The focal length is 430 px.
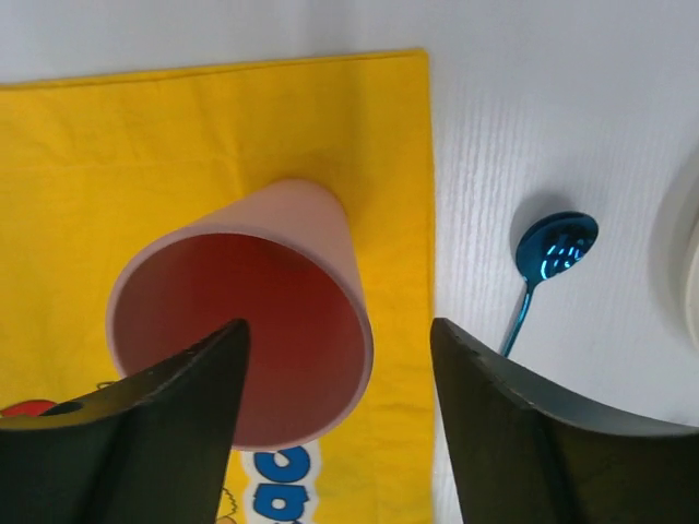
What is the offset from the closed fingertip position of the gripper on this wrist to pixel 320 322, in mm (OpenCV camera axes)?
(-10, 7, 58)

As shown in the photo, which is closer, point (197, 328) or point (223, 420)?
point (223, 420)

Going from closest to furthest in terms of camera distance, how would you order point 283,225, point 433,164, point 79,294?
point 283,225 < point 433,164 < point 79,294

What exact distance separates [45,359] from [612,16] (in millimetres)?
398

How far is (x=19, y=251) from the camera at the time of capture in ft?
0.865

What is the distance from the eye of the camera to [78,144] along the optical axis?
0.236m

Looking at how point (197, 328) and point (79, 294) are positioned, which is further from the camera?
point (79, 294)

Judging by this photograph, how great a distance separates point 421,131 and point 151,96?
0.474ft

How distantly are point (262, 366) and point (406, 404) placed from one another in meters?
0.149

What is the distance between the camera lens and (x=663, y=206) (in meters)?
0.240

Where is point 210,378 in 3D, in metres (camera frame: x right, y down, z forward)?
(-0.034, 0.028, 0.105)

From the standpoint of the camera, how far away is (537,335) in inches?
10.90

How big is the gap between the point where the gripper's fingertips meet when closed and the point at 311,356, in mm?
44

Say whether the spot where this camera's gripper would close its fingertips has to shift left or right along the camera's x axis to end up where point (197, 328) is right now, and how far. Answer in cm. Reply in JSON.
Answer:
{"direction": "left", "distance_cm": 5.9}

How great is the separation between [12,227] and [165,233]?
9.5 centimetres

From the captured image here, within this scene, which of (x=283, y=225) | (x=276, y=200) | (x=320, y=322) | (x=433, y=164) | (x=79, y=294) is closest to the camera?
(x=283, y=225)

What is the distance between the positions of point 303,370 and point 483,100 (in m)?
0.163

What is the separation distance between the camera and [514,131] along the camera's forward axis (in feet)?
0.744

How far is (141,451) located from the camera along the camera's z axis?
0.070 m

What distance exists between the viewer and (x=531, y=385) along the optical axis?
0.088m

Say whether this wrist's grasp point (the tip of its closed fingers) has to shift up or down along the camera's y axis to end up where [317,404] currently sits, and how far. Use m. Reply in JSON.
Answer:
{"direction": "down", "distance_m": 0.031}

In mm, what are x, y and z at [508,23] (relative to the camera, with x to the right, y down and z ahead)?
(78, -118, 207)

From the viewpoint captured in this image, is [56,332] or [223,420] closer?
[223,420]

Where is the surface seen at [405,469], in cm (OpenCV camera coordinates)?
(4.3, 15.6, 32.5)

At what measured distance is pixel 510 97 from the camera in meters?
0.220

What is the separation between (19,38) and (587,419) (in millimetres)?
292

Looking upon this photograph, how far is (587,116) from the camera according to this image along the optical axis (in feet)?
0.730
